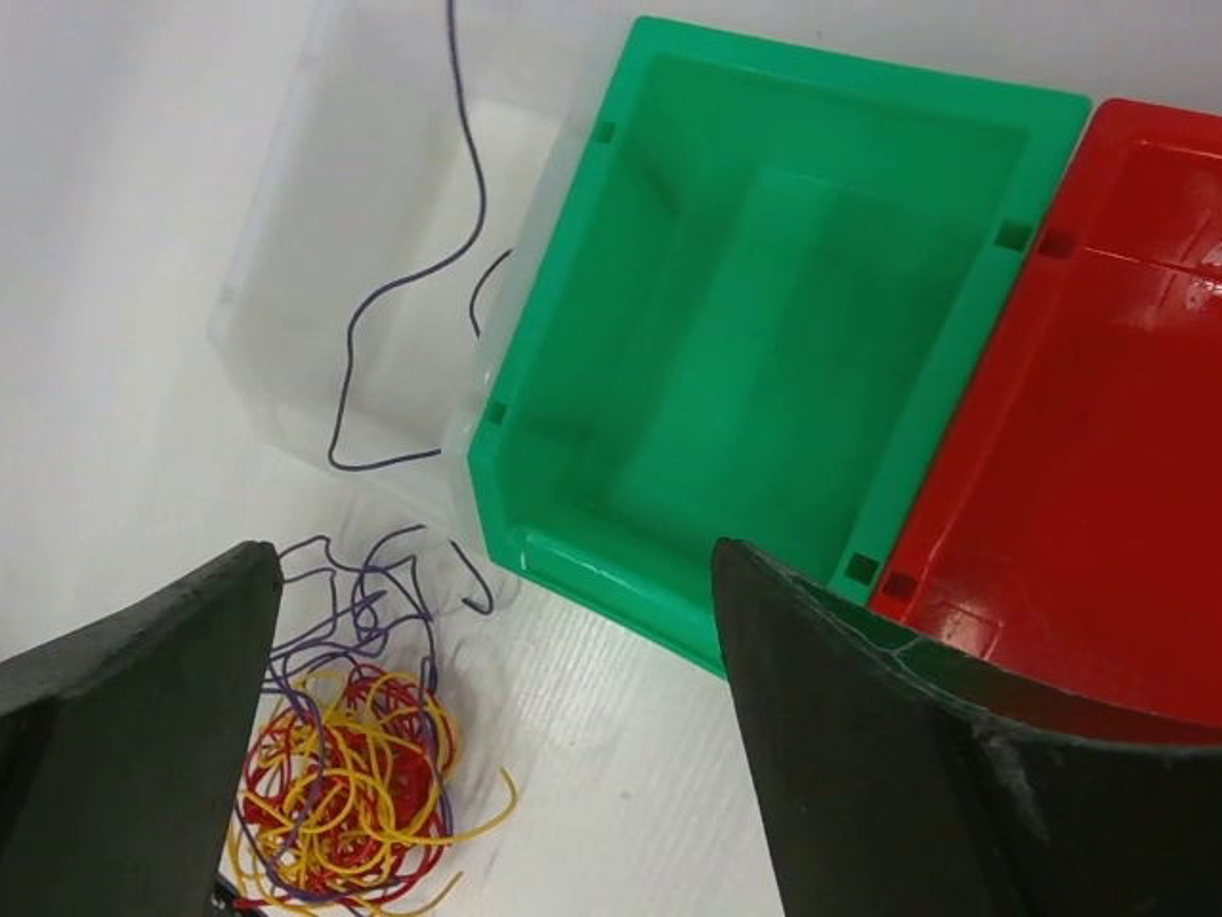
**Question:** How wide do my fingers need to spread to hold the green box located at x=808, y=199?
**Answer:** ~0.119 m

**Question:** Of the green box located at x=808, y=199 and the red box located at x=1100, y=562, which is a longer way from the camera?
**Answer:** the green box

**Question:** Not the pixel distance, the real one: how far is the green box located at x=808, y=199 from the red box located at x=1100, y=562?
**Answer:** ~0.149 m

